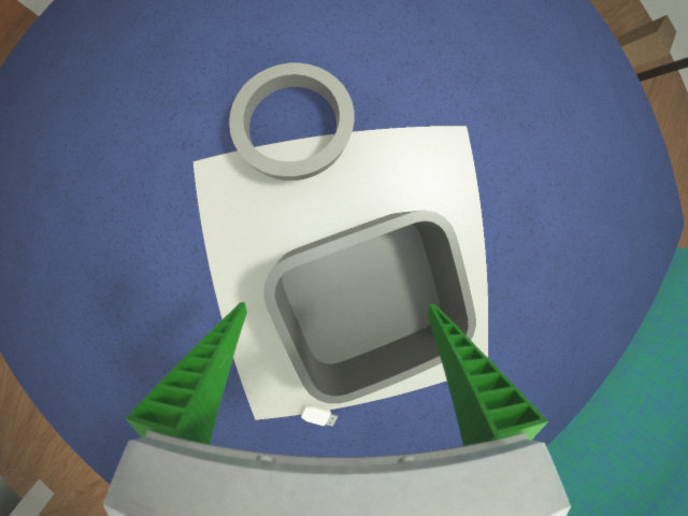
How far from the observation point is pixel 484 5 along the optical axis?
0.754ft

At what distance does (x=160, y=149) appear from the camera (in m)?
0.21

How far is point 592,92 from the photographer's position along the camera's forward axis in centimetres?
26.2

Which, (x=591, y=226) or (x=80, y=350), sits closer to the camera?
(x=80, y=350)

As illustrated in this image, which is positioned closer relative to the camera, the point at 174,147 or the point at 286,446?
the point at 174,147

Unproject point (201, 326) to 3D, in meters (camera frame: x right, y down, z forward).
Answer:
(-0.131, 0.063, 0.239)

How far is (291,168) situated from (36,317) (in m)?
0.38

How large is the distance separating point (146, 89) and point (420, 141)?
0.27 m

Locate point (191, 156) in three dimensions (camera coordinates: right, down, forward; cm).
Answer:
(-13.4, -8.9, 22.0)

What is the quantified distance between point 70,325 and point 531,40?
0.66 metres

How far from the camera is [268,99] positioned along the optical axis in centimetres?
22.2

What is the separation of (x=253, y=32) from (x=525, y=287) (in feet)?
1.26

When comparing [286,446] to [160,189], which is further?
[286,446]

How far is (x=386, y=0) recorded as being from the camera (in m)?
0.22

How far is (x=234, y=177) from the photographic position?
0.746 ft

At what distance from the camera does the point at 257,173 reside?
0.752 feet

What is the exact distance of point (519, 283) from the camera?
0.27 m
